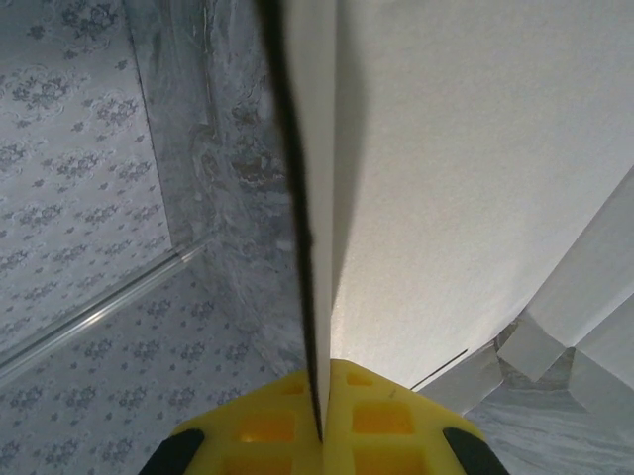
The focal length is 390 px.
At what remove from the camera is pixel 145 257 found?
2.530 feet

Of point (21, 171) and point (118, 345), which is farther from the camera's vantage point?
point (118, 345)

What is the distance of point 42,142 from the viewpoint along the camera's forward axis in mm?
418

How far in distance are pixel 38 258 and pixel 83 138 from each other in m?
0.220

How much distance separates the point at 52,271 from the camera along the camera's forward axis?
1.949 ft

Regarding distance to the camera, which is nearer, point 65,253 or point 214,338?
point 65,253

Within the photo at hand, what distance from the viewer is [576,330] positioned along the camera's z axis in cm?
19.6

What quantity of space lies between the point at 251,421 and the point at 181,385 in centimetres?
75.5

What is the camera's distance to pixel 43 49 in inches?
13.74

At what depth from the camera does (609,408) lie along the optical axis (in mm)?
206

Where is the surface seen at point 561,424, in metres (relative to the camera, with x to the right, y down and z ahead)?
(0.153, 0.118, 0.241)

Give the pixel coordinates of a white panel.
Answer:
(456,178)

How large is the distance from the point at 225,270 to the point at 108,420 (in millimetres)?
364

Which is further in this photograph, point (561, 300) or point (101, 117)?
point (101, 117)

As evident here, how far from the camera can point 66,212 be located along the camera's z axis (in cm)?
52.2

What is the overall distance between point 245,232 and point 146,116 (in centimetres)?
20.4

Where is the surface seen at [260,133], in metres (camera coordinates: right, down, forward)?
(-0.047, -0.085, 0.312)

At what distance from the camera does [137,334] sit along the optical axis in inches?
29.97
